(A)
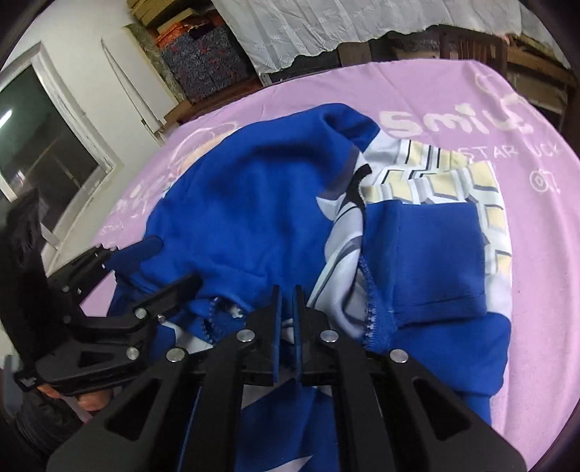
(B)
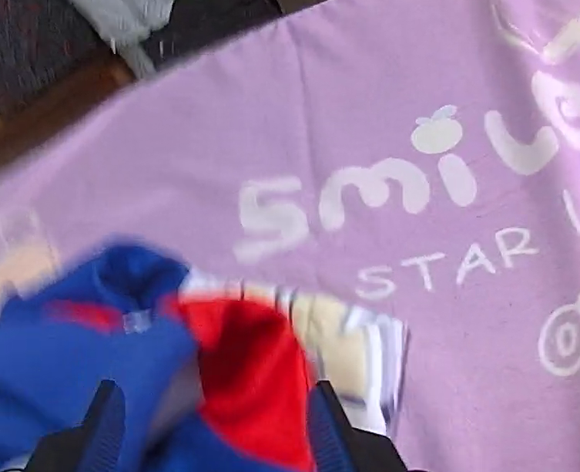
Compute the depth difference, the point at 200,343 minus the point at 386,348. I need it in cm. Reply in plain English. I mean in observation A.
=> Close to 4.7 centimeters.
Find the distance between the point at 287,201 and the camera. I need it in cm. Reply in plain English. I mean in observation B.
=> Somewhere near 28.2 centimeters.
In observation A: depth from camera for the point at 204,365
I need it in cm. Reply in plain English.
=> Around 6.4 centimeters.
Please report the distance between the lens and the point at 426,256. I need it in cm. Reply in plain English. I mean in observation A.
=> I'd estimate 9.0 centimeters.
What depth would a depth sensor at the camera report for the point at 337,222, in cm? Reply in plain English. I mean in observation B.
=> Around 25.2 centimeters.
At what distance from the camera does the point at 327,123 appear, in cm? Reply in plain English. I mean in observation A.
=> The point at 327,123 sits about 13.8 centimeters away.
